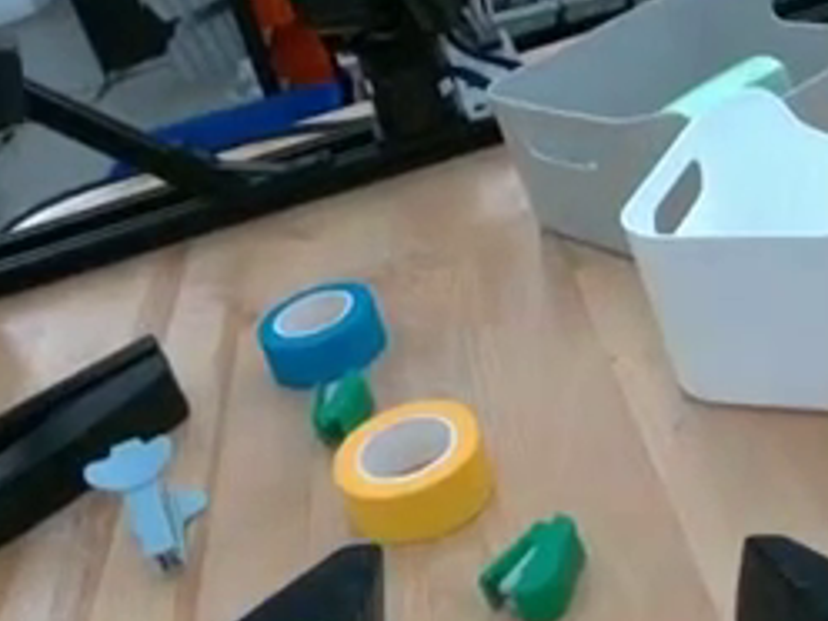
Set the gripper width for the yellow tape @ (419, 452): how wide is it? [centimetres] Answer in a sentence.
It's about 5.7 centimeters across.

